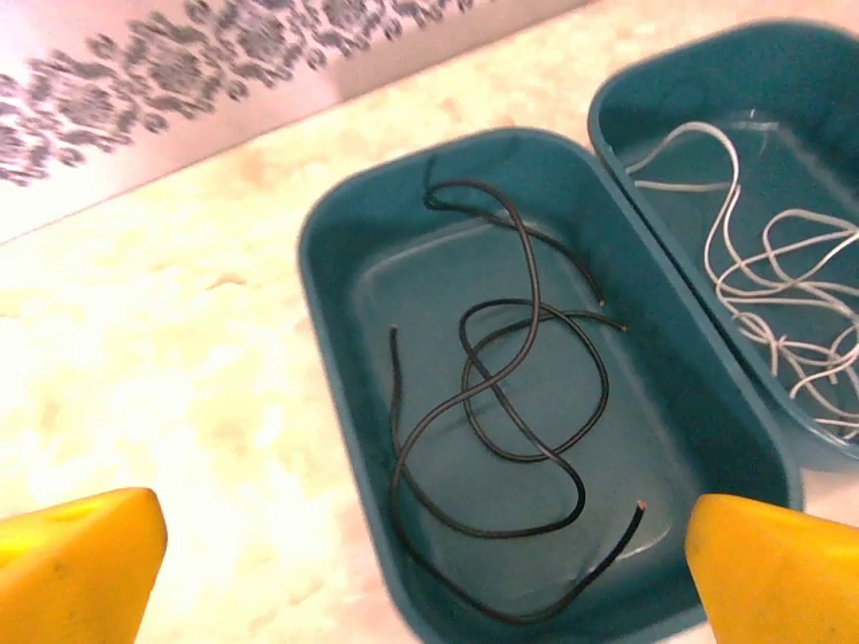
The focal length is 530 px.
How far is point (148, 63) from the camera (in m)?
0.326
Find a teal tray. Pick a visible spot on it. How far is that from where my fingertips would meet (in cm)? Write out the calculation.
Where the fingertips would meet: pixel (425, 519), depth: about 9.4 cm
Teal tray: pixel (685, 430), depth: about 25.8 cm
Ahead = object depth - fingertip depth = 25.8 - 9.4 = 16.4 cm
Right of the fingertips: about 12.9 cm
Down from the fingertips: about 1.7 cm
Total distance = sqrt(ahead^2 + right^2 + down^2) = sqrt(16.4^2 + 12.9^2 + 1.7^2) = 20.9 cm
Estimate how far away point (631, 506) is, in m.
0.256
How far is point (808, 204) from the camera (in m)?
0.318
